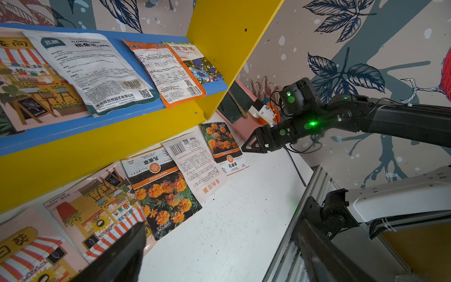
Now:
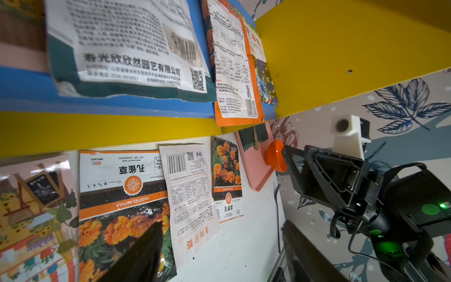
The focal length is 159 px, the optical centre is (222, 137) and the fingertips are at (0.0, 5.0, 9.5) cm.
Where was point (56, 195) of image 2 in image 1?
[119, 181]
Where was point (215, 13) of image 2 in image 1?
[147, 56]
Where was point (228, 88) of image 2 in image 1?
[169, 88]
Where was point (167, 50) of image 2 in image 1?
[123, 89]
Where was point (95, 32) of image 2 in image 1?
[96, 98]
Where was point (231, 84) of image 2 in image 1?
[172, 84]
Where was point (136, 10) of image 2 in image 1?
[105, 83]
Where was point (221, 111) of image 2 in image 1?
[167, 101]
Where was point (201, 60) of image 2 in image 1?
[144, 84]
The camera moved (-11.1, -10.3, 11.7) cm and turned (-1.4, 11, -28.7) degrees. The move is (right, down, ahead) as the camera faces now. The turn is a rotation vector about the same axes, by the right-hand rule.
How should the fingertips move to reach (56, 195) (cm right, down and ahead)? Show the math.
In image 1: (119, 181)
Lens distortion: small
With the camera's turn undone = (119, 181) rotated by (1.4, -11, 28.7) degrees = (60, 112)
Disparity in y = 112 - 195 = -83 px
Pixels from centre = 112 - 137 = -25 px
Depth = (focal length * move down - pixels from centre * move ahead) / disparity = (159 * (-10.3) - (-25) * 11.7) / (-83) = (-1637.7 - (-292.5)) / (-83) = -1345.2 / (-83) = 16.2 cm
Right of the camera ~ -17.1 cm
Down from the camera ~ 5.6 cm
From the fingertips = (right, down, depth) - fingertips = (-17.1, 5.6, 16.2) - (0.0, 5.0, 9.5) = (-17.1, 0.6, 6.7) cm
Would closing now pinch that exact spot? no
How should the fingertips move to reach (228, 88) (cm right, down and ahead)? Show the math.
In image 1: (169, 88)
Lens distortion: small
With the camera's turn undone = (169, 88) rotated by (1.4, -11, 28.7) degrees = (168, 51)
Disparity in x = 168 - 228 = -60 px
Pixels from centre = 168 - 222 = -54 px
Depth = (focal length * move right - pixels from centre * move ahead) / disparity = (159 * (-11.1) - (-54) * 11.7) / (-60) = (-1764.9 - (-631.8)) / (-60) = -1133.1 / (-60) = 18.9 cm
Right of the camera ~ 0.7 cm
Down from the camera ~ -5.5 cm
From the fingertips = (right, down, depth) - fingertips = (0.7, -5.5, 18.9) - (0.0, 5.0, 9.5) = (0.7, -10.5, 9.4) cm
Would closing now pinch that exact spot? no
